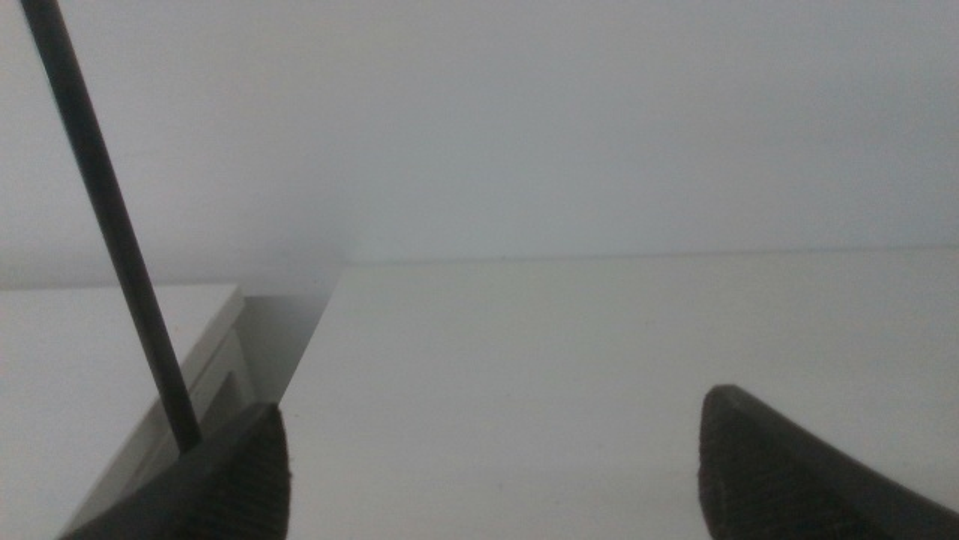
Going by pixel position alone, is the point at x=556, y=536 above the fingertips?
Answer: No.
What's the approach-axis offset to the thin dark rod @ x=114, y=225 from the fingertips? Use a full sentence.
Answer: Measured along the approach axis, the fingertips are short of the thin dark rod @ x=114, y=225 by 30.1 centimetres.
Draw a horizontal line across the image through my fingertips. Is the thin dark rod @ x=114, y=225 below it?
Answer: No.
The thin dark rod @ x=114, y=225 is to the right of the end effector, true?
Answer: No
